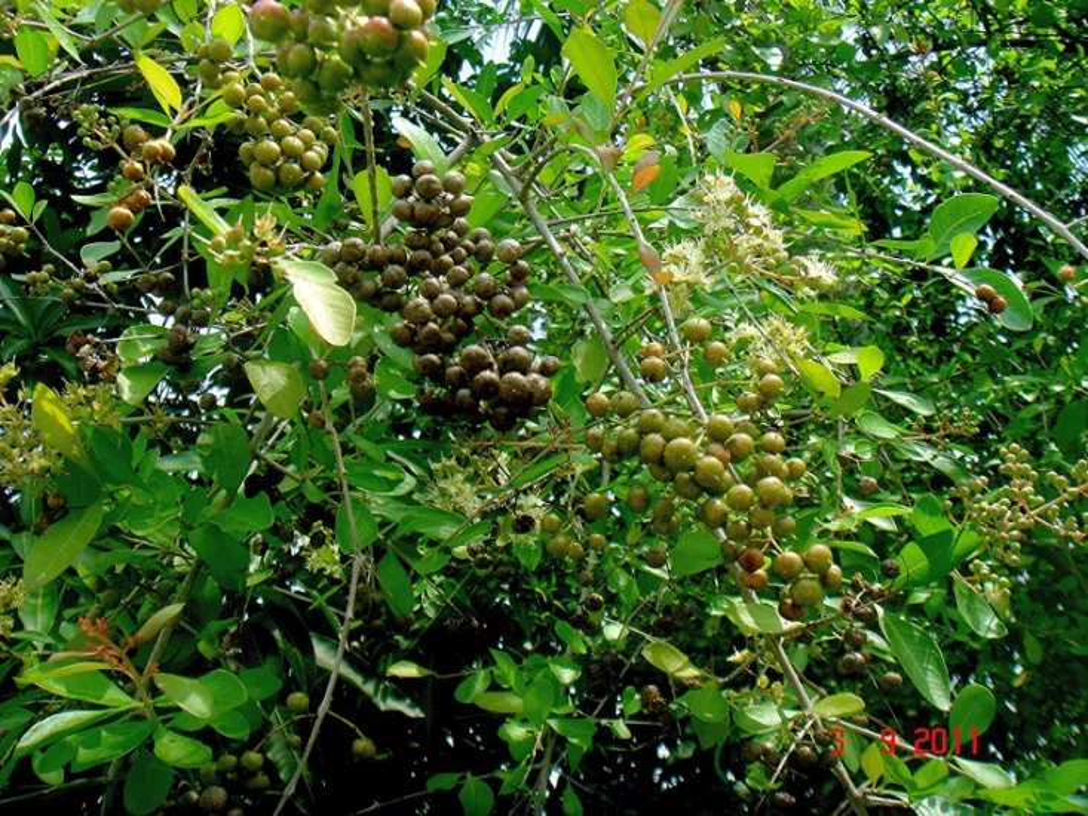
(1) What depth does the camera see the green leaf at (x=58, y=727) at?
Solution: About 0.308 meters.
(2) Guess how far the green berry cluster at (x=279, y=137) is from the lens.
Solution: The green berry cluster at (x=279, y=137) sits about 0.347 meters away.
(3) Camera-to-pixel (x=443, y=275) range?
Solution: That's 0.340 meters.
